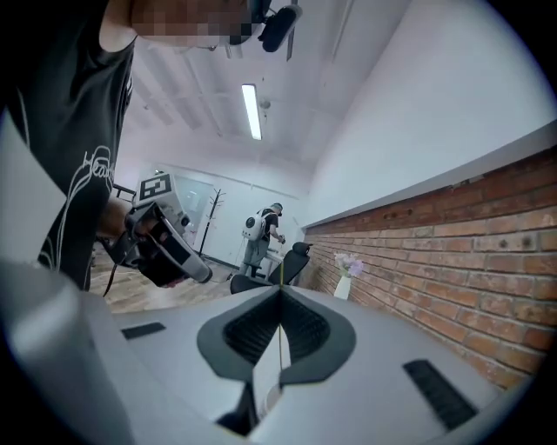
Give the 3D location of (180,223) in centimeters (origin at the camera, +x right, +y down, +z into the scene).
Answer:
(-18.1, 0.4, 20.6)

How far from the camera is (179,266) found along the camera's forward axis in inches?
5.56

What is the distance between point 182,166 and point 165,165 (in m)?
0.691

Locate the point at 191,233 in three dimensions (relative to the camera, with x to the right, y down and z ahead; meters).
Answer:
(-2.242, 0.290, 2.936)

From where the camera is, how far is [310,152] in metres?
2.918

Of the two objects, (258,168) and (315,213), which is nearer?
(315,213)

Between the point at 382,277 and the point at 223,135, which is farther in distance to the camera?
the point at 223,135

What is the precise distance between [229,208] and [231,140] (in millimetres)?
2018

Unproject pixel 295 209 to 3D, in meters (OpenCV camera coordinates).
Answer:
(0.367, -0.292, 3.184)

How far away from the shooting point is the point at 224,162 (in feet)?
10.574

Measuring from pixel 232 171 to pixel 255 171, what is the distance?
60.0cm

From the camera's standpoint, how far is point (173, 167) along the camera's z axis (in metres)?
3.131

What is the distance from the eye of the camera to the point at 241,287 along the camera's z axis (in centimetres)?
120.6

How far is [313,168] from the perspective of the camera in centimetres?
329.5

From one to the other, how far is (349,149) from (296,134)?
67.49 inches

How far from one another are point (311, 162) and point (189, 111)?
150.04 inches

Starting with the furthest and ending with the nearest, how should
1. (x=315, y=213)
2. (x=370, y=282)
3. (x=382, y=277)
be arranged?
(x=315, y=213)
(x=370, y=282)
(x=382, y=277)

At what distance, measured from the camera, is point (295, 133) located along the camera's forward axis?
2.492m

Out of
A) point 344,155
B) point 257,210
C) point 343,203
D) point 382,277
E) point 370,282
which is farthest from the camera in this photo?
point 257,210

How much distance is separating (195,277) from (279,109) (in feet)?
9.388

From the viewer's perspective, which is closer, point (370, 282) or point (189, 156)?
point (370, 282)

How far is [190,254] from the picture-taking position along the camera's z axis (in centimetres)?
15.1

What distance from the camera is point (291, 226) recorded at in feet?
10.281
